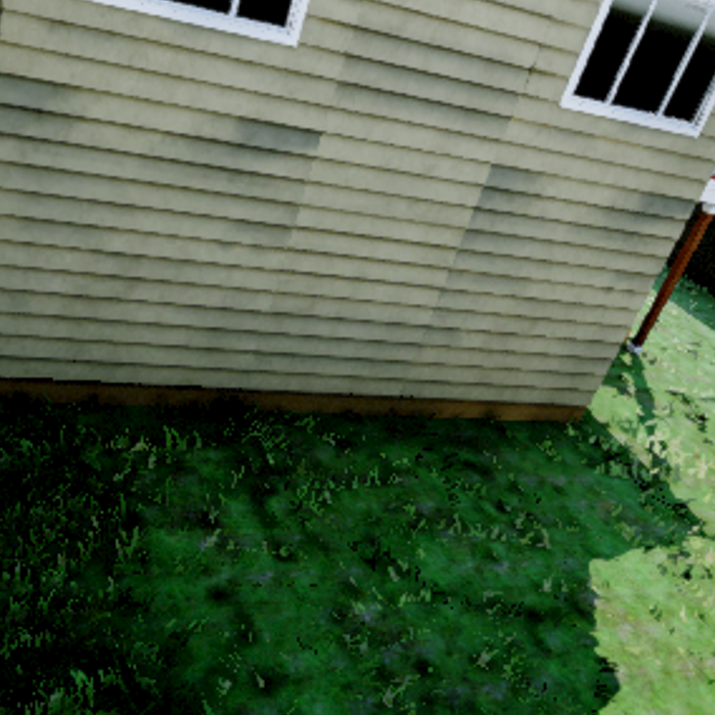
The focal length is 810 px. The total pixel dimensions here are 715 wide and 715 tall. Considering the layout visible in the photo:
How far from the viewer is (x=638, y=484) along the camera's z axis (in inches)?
419

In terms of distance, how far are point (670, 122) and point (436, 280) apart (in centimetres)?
310

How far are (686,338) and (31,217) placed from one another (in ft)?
42.2

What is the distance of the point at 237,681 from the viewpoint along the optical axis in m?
6.11

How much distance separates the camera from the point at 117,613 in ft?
20.4

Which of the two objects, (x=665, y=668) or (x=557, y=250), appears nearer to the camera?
(x=665, y=668)

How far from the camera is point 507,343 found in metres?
10.2

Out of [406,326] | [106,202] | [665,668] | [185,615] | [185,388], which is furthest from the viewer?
[406,326]

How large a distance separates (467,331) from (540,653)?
3.73 meters

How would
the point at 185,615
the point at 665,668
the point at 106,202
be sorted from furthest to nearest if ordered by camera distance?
1. the point at 665,668
2. the point at 106,202
3. the point at 185,615

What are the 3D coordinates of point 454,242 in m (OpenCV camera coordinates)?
(1.03, -1.28, 8.98)

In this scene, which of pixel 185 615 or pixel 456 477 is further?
pixel 456 477

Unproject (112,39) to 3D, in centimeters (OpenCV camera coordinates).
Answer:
(-205, -266, 638)

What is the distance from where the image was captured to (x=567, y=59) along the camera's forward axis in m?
8.26

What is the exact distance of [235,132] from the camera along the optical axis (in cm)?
727

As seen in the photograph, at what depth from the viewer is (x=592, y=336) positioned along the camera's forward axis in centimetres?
1068

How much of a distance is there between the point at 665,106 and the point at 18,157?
22.5ft

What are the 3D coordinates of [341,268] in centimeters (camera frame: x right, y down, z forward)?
(-20, -96, 858)

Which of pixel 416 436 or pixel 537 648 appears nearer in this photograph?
pixel 537 648

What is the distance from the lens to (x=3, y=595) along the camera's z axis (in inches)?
236

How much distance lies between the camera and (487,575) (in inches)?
321

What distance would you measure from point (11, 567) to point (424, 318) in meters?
5.20

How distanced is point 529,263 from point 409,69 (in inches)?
116
